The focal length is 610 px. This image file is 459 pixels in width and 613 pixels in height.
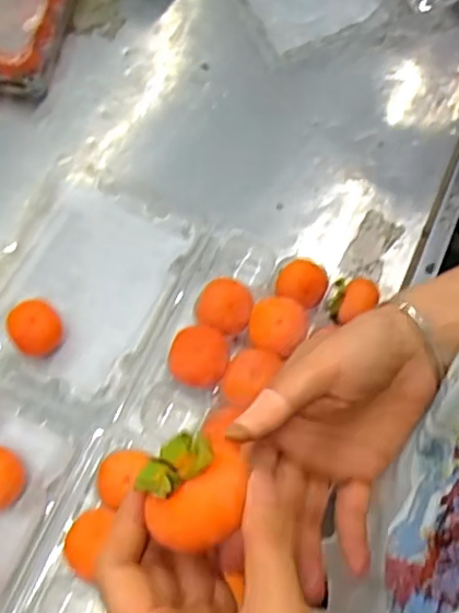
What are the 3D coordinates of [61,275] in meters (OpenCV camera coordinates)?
(-0.164, -0.030, 0.584)

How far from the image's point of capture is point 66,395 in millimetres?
525

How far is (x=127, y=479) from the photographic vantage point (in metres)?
0.47

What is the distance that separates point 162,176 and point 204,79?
160mm

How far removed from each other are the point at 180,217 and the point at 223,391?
0.648 ft

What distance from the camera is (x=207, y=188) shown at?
632 millimetres

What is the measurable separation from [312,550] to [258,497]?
0.268ft

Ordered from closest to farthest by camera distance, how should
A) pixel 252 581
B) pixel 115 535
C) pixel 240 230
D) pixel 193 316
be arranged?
pixel 252 581 → pixel 115 535 → pixel 193 316 → pixel 240 230

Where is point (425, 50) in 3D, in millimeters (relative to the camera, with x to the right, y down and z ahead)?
(228, -298, 742)

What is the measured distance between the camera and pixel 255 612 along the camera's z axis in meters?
0.22

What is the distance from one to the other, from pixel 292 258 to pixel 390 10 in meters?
0.36

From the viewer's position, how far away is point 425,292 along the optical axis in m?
0.36

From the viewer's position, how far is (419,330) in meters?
0.34

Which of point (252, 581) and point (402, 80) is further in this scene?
point (402, 80)

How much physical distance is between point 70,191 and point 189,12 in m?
0.30

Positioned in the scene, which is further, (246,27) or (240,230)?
(246,27)

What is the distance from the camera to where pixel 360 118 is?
700 millimetres

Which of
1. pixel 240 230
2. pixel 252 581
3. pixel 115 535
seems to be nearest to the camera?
pixel 252 581

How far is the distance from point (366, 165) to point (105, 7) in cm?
38.2

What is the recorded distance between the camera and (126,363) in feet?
1.77

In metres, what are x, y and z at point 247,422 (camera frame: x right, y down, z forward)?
(0.009, 0.058, 0.301)

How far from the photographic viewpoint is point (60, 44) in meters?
0.72
